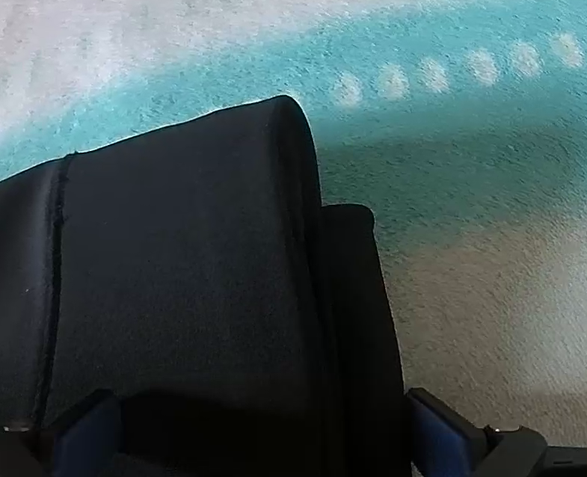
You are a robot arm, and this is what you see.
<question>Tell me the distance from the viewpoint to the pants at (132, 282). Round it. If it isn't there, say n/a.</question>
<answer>~13 cm</answer>
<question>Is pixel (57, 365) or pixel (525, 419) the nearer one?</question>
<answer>Pixel (57, 365)</answer>
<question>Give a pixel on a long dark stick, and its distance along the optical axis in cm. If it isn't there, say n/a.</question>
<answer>n/a</answer>
